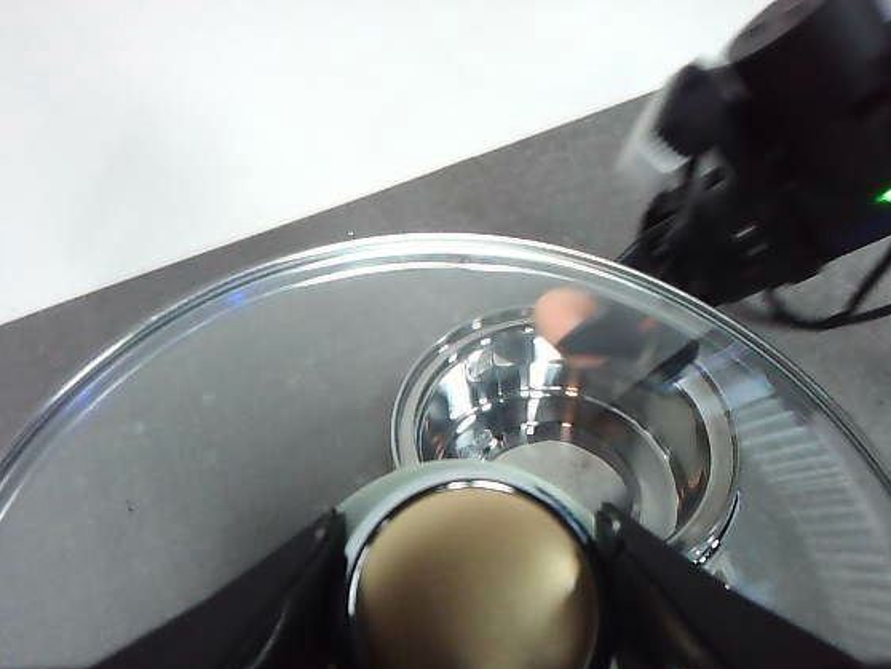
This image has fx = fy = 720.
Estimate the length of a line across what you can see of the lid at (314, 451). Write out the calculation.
Physical size: about 23.0 cm
Edges: (5, 455), (862, 445)
Size in the image = sqrt((862 - 5)^2 + (455 - 445)^2) = 857 px
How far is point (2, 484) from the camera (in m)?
0.183
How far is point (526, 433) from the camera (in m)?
0.579
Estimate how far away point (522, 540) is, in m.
0.110
